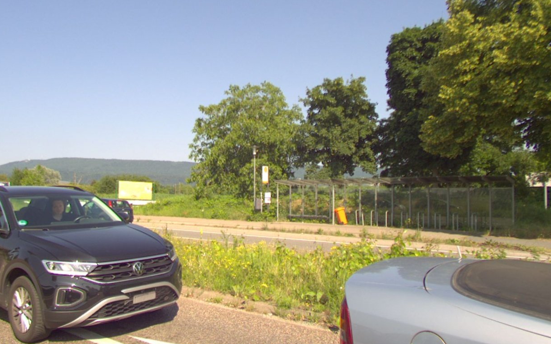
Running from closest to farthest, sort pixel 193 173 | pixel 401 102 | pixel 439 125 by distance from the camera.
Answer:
pixel 439 125 → pixel 401 102 → pixel 193 173

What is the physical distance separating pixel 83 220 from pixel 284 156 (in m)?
28.8

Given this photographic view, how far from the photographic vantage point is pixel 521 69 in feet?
60.1

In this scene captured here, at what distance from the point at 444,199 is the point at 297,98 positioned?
41.6 feet

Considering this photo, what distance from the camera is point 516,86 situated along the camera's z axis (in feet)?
59.5

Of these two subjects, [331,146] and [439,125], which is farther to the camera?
[331,146]

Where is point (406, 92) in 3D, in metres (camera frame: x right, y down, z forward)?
(8.29, -4.92, 30.05)

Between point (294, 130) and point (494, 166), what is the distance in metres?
15.3

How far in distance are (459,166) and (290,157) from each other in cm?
1336

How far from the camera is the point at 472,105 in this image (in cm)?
1958

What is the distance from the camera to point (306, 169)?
110 ft

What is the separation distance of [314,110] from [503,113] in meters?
17.2

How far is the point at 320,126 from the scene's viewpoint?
33272 mm

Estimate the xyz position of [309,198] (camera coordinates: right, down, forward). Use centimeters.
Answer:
(238, 188, 3311)

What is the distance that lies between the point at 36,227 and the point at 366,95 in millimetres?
29399

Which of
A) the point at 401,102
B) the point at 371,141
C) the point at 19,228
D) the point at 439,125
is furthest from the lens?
the point at 371,141

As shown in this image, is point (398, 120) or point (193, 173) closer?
point (398, 120)

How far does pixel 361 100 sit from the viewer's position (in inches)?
1289

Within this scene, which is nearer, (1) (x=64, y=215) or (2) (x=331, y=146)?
(1) (x=64, y=215)

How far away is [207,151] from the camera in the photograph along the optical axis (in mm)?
35352

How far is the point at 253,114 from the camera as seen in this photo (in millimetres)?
34083

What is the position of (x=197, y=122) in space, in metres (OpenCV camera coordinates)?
(-6.62, -4.08, 37.37)

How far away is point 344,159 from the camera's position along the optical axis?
34580mm
